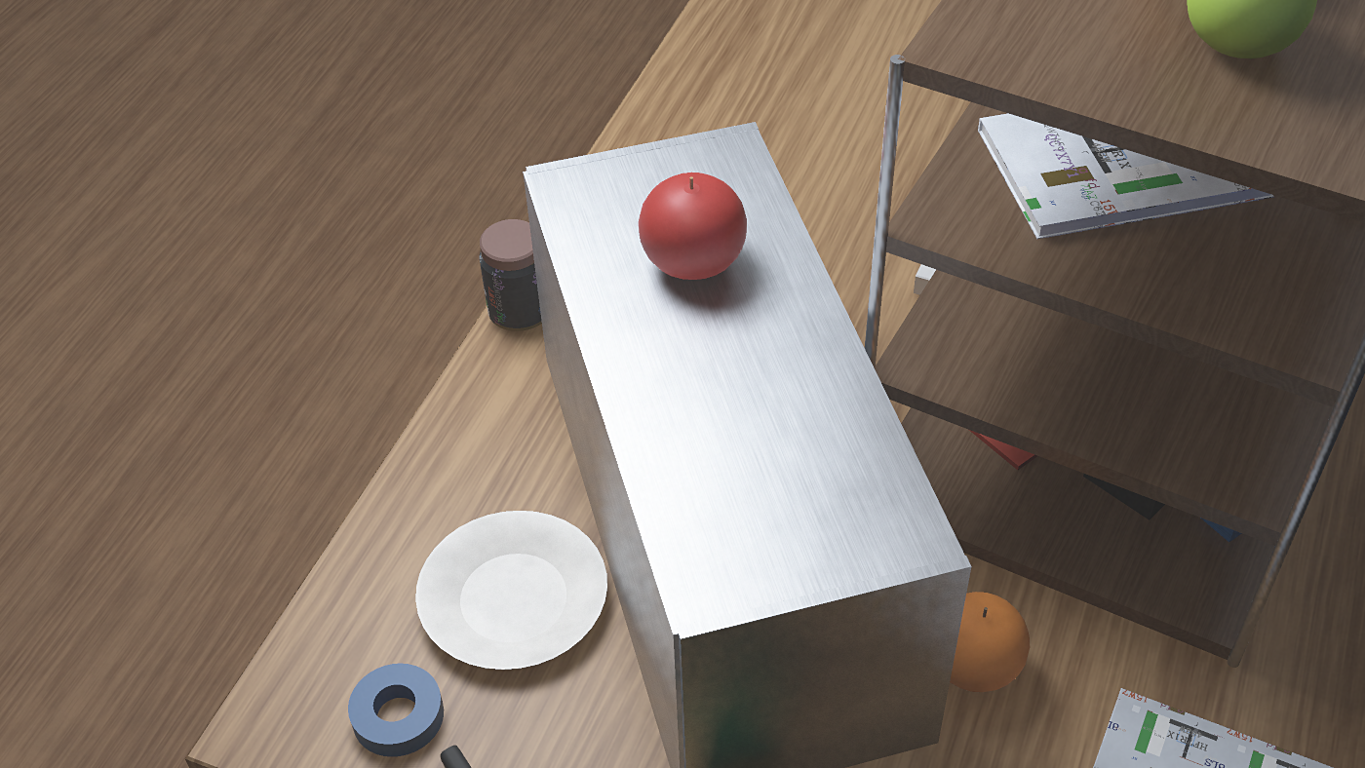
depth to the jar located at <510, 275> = 4.8 ft
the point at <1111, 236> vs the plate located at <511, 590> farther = The plate located at <511, 590>
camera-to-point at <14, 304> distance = 7.9 ft
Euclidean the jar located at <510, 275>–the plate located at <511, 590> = 1.0 ft
